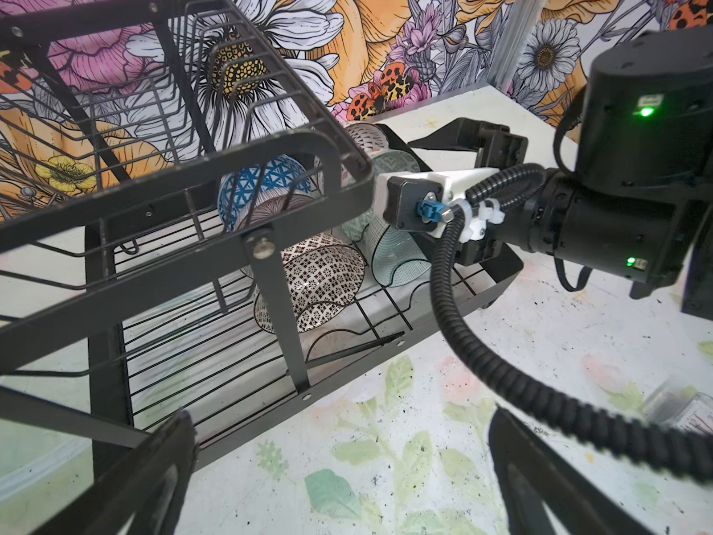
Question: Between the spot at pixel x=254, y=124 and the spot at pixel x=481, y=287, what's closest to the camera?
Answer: spot at pixel x=481, y=287

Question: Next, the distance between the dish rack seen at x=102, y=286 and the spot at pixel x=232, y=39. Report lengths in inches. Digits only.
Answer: 17.2

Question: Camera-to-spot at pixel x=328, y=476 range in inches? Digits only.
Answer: 10.9

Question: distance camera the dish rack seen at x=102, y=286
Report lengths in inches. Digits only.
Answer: 3.5

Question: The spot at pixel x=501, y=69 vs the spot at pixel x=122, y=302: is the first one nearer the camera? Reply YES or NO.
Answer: NO

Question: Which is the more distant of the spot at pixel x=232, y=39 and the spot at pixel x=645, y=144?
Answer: spot at pixel x=232, y=39

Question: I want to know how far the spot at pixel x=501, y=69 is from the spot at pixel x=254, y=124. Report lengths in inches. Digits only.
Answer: 22.3

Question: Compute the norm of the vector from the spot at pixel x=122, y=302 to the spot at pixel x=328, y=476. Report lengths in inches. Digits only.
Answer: 9.9

